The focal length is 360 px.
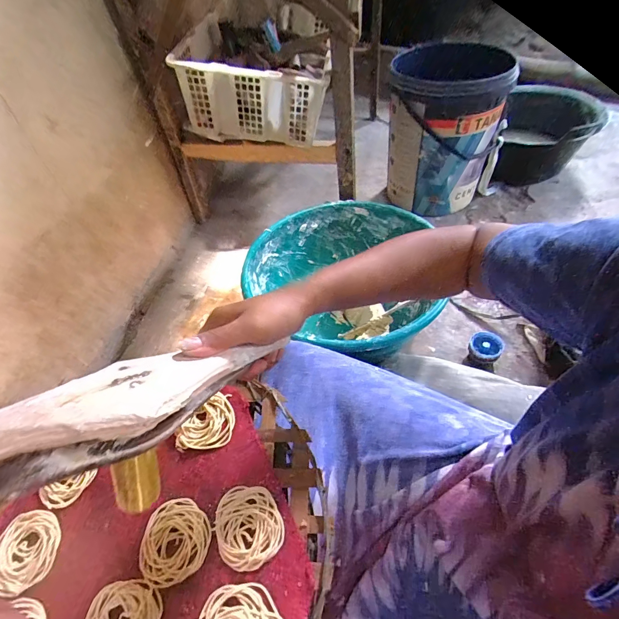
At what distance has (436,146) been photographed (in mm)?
907

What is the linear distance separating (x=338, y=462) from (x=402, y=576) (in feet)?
0.46

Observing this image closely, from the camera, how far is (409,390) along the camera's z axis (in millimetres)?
532

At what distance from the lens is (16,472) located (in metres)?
0.22

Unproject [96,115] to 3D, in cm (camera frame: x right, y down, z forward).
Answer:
(-43.2, -39.4, 73.0)

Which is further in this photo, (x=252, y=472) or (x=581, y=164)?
(x=581, y=164)

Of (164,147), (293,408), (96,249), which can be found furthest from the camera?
(164,147)

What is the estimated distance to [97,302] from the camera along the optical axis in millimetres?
790

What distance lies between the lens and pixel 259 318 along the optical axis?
314 millimetres

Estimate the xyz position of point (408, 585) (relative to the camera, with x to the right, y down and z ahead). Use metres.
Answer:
(0.107, 0.299, 0.389)

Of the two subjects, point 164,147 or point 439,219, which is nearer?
point 164,147

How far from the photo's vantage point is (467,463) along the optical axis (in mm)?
439

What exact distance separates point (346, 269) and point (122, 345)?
2.231 ft

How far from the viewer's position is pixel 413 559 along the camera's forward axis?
0.40 metres

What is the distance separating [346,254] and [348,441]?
595 millimetres

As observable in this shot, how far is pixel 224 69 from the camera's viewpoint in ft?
2.46

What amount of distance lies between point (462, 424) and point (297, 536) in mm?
269

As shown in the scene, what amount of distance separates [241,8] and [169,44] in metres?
0.40

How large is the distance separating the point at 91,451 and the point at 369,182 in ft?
3.94

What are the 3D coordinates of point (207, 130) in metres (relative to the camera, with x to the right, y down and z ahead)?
(-0.257, -0.448, 0.902)

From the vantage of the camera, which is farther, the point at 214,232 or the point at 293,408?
the point at 214,232

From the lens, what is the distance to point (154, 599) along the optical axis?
1.101 feet

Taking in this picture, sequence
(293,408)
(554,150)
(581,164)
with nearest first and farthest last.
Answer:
1. (293,408)
2. (554,150)
3. (581,164)
